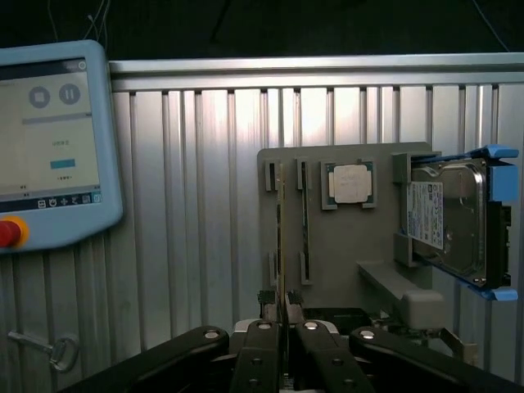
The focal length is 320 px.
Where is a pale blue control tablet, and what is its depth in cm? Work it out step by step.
Pixel: (48, 138)
Endpoints: (43, 45), (63, 246)
Apparent span = sqrt((63 - 43)^2 + (246 - 45)^2) = 202 px
Real span ≈ 22.5 cm
Depth = focal length * real span / apparent span = 320 * 22.5 / 202 = 35.6 cm
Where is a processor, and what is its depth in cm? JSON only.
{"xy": [350, 182], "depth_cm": 36.9}
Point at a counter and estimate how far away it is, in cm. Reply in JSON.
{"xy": [196, 205], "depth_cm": 39.7}
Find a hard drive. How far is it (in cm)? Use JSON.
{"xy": [446, 220], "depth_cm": 28.2}
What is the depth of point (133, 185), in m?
0.395
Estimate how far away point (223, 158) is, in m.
0.393
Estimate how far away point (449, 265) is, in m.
0.282
